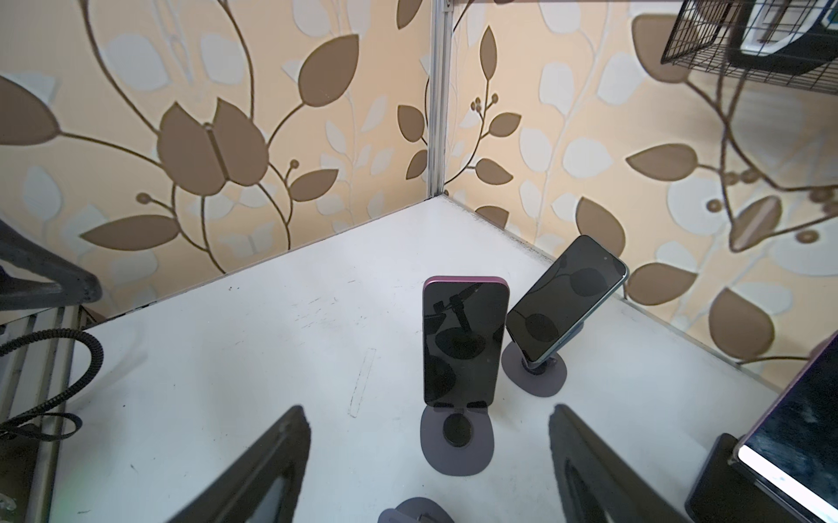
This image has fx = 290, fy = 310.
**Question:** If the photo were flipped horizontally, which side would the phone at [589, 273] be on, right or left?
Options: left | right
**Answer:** left

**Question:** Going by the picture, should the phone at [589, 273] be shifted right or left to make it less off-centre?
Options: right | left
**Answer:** left

